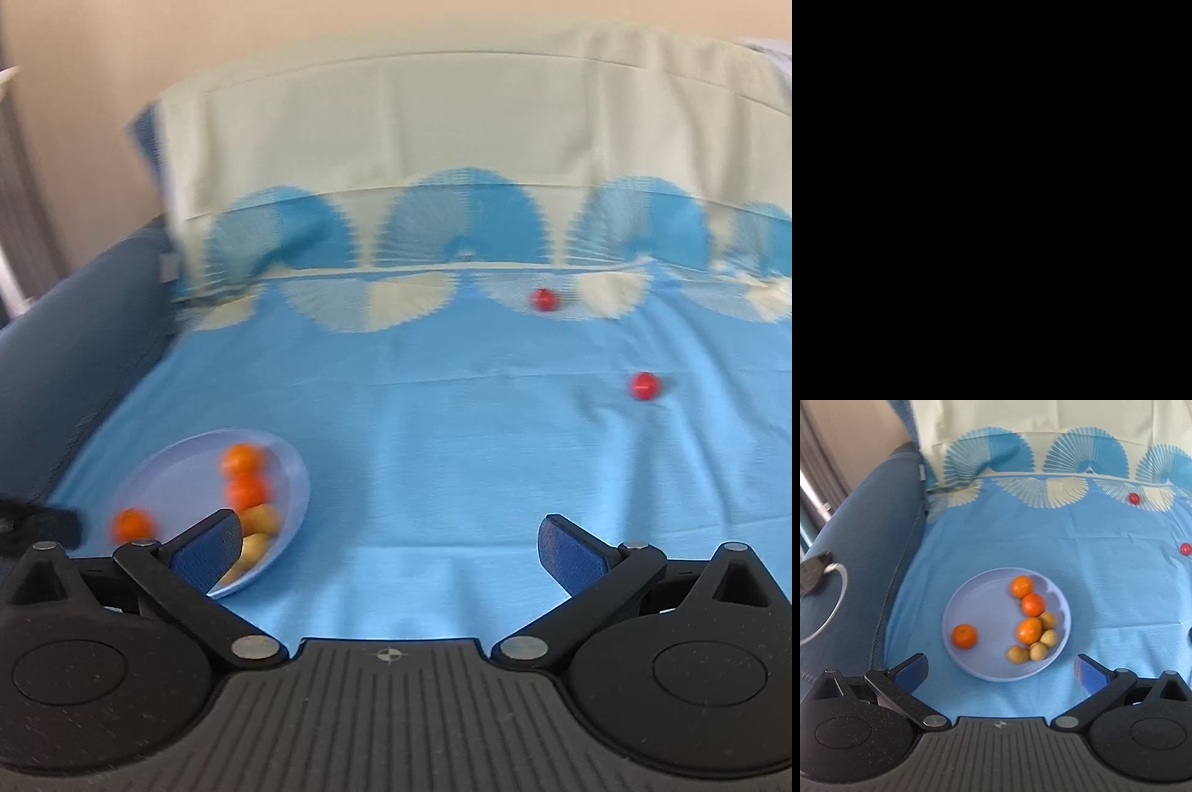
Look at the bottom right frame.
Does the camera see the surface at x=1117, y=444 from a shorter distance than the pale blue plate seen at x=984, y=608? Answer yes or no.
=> no
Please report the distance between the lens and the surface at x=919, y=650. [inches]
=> Maybe 13.6 inches.
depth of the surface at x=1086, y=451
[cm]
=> It's roughly 50.3 centimeters from the lens.
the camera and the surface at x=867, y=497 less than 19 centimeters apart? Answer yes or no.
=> no
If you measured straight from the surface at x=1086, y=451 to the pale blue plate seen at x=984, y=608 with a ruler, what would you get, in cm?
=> Best guess: 52.8 centimeters.
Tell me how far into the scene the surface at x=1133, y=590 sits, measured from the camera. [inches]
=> I'd say 13.8 inches.
